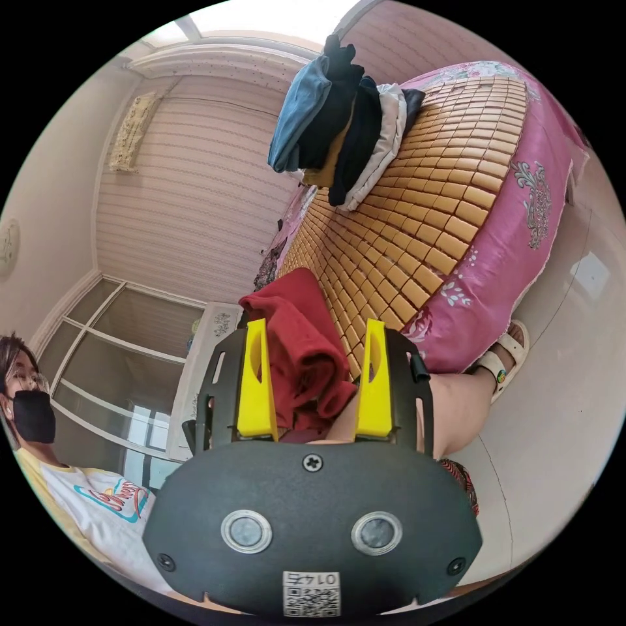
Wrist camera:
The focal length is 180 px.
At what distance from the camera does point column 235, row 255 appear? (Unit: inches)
76.5 in
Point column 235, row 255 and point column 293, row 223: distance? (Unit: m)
1.200 m
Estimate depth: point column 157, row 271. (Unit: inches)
70.4 in
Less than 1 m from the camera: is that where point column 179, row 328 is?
no
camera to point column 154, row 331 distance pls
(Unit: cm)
218.5 cm
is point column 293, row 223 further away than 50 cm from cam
yes
